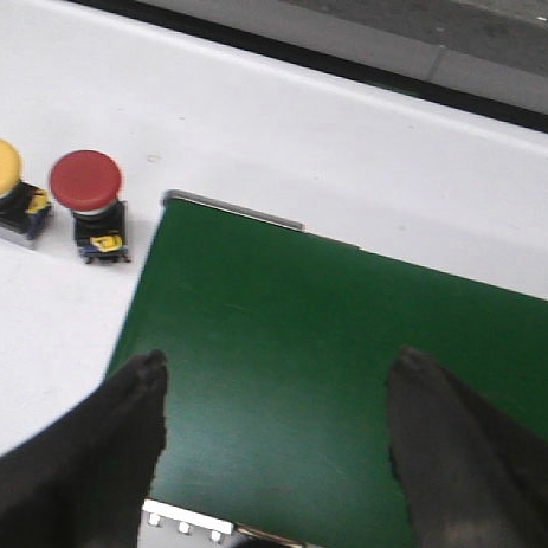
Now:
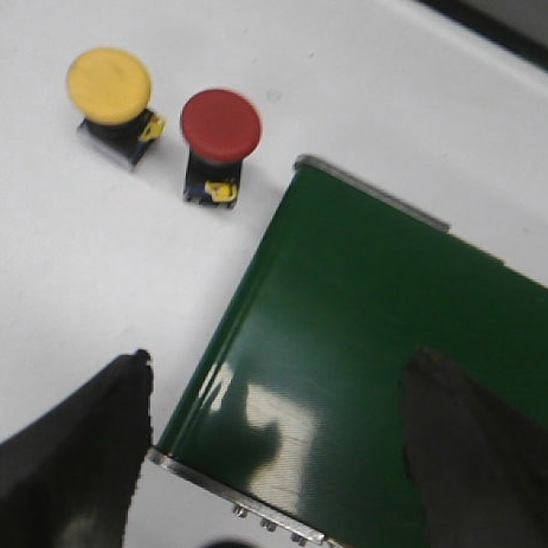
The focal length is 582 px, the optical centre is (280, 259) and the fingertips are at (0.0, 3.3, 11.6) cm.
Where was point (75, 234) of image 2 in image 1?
out of view
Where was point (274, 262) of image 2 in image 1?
[155, 294]
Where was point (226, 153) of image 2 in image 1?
[91, 201]
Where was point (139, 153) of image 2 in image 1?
[35, 228]
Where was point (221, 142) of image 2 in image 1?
[86, 194]
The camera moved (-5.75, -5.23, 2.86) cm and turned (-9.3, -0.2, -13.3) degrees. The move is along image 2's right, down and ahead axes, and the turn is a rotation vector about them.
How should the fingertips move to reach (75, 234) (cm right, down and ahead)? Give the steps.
In image 1: out of view, so can't triangulate
Depth by eye ≈ 32.4 cm
Right of the camera = (x - centre x) × depth / focal length = (75 - 280) × 32.4 / 582 = -11.4 cm
Down from the camera = (y - centre y) × depth / focal length = (234 - 259) × 32.4 / 582 = -1.4 cm
From the fingertips = (right, down, depth) - fingertips = (-11.4, -1.4, 32.4) - (0.0, 3.3, 11.6) = (-11.4, -4.7, 20.8) cm
Would closing now pinch that exact spot? no
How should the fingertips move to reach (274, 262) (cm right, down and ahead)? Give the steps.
In image 1: (155, 294)
Lens distortion: small
Corrected for the turn = (155, 294) rotated by (9.3, 0.2, 13.3) degrees = (162, 170)
Parallax in x = 162 - 274 = -112 px
Pixels from centre = 162 - 280 = -118 px
Depth = (focal length × move right - pixels from centre × move ahead) / parallax = (582 × (-5.75) - (-118) × 2.86) / (-112) = (-3346.5 - (-337.48)) / (-112) = -3009.02 / (-112) = 26.9 cm
Right of the camera = (x - centre x) × depth / focal length = (274 - 280) × 26.9 / 582 = -0.3 cm
Down from the camera = (y - centre y) × depth / focal length = (262 - 259) × 26.9 / 582 = 0.1 cm
From the fingertips = (right, down, depth) - fingertips = (-0.3, 0.1, 26.9) - (0.0, 3.3, 11.6) = (-0.3, -3.2, 15.3) cm
Would closing now pinch that exact spot? no
